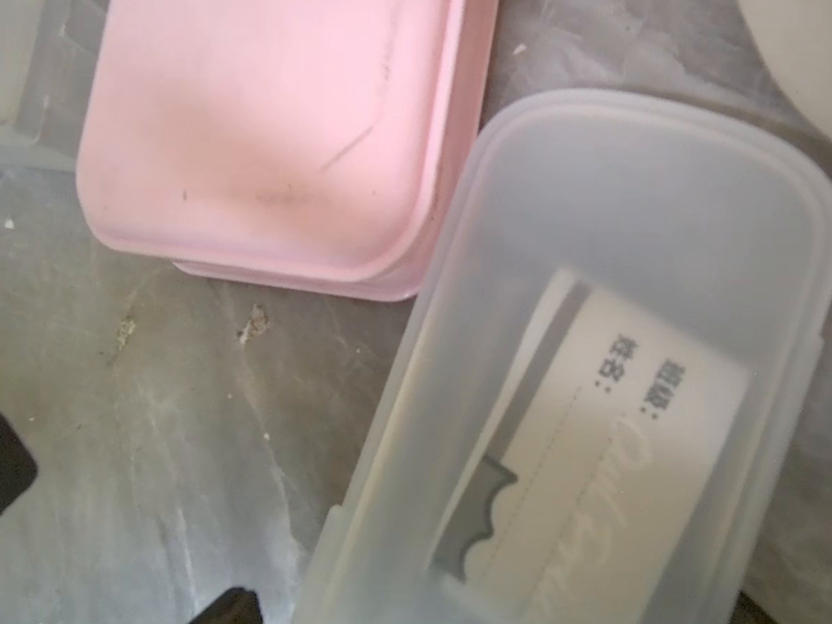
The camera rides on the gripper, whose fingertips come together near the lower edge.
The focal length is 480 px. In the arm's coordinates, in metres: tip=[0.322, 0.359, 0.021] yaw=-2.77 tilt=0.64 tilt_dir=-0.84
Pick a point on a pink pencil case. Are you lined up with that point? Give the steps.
Pink pencil case: at (280, 83)
Spot straight below the gripper: (489, 585)
Gap right in the image ~ -0.040 m
Gap up in the image ~ 0.102 m
Image right, in the arm's axes = (cos(yaw), sin(yaw)) = (cos(-2.77), sin(-2.77)) = (-0.932, -0.363)
Image up, in the arm's axes = (-sin(yaw), cos(yaw)) = (0.363, -0.932)
Move = gap right * image right + gap up * image up = -0.040 * (-0.932, -0.363) + 0.102 * (0.363, -0.932) = (0.074, -0.081) m
Goal = tip + move = (0.322, 0.359) + (0.074, -0.081) = (0.396, 0.278) m
Length of the move = sqrt(0.074**2 + (-0.081)**2) = 0.110 m
Lined up (within 0.02 m)? 0.110 >= 0.02, so no
